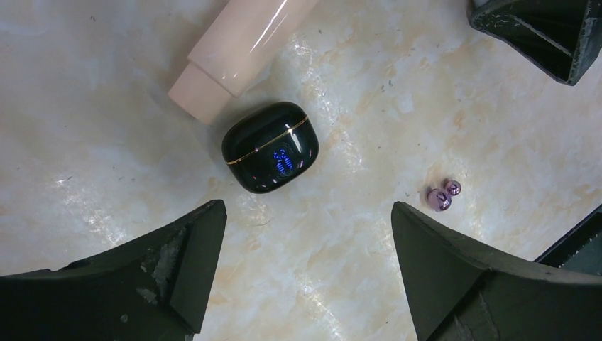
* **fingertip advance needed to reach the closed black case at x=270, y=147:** 36 mm
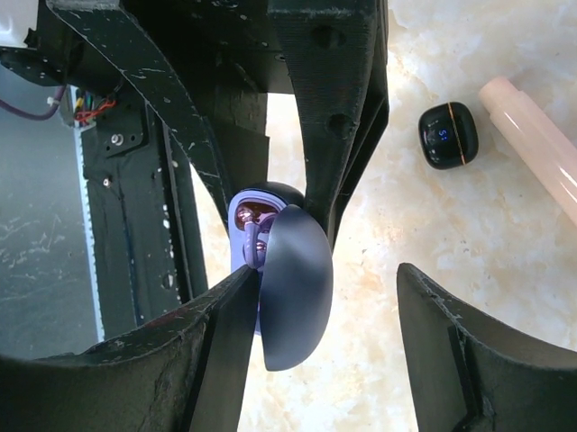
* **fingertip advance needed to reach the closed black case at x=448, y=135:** 172 mm
